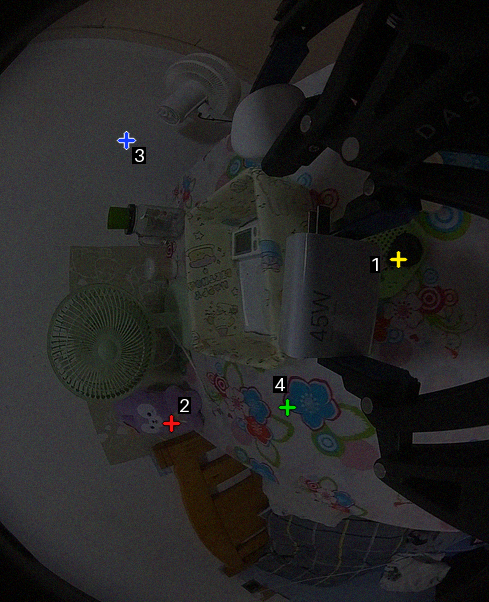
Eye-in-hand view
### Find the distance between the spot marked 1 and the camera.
About 0.191 m.

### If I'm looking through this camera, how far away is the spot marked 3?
About 0.518 m.

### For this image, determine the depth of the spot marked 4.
About 0.321 m.

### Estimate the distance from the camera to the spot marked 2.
About 0.470 m.

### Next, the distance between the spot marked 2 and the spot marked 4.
About 0.331 m.

